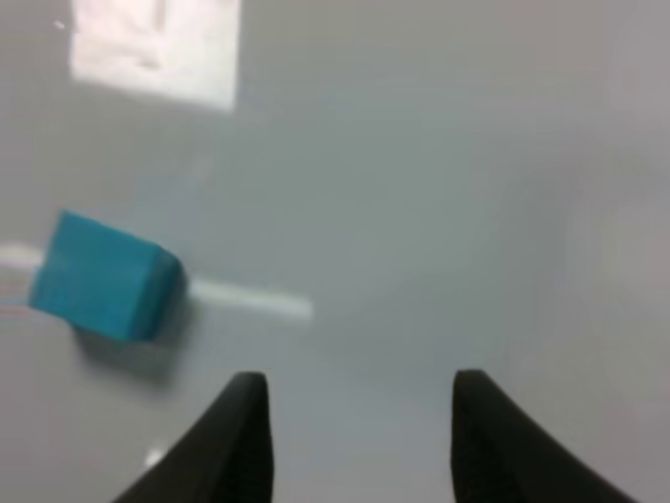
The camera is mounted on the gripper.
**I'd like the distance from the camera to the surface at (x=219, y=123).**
30.3 centimetres

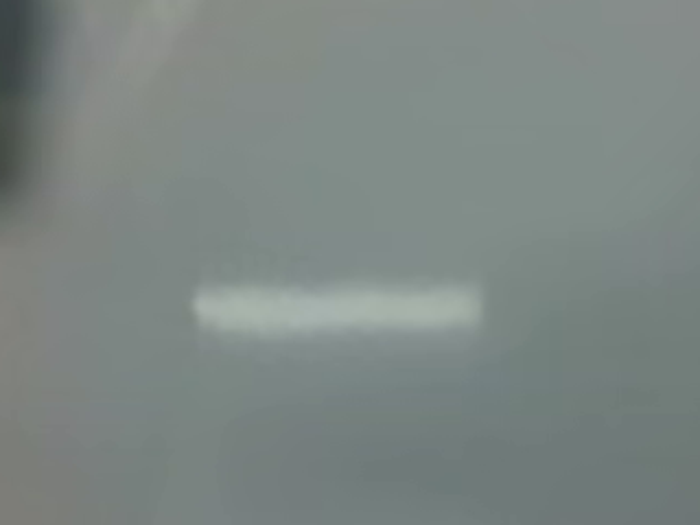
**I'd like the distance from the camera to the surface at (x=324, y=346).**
26.2 centimetres

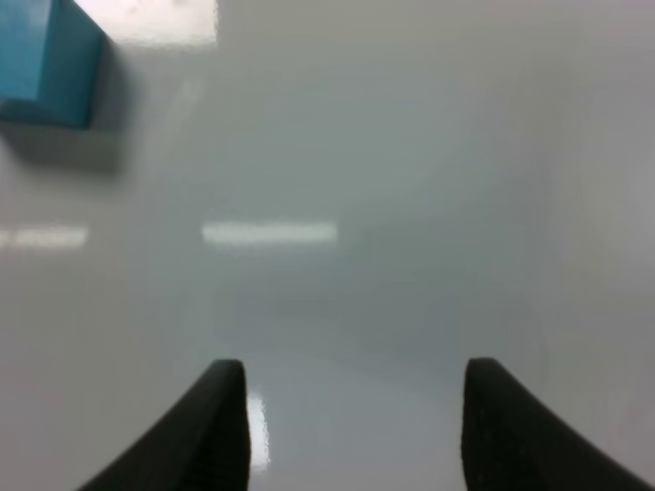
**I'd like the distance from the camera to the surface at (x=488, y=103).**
27.1 centimetres

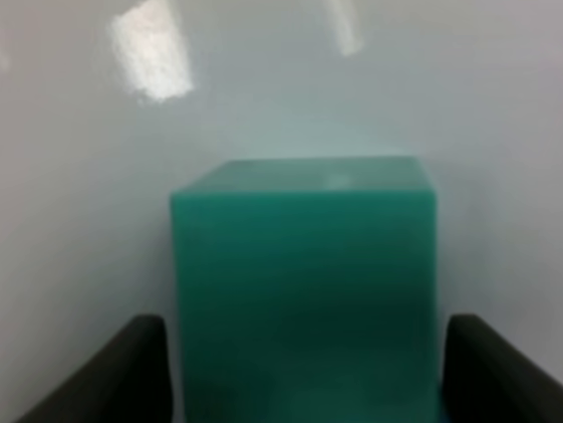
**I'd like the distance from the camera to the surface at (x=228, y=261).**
10.3 centimetres

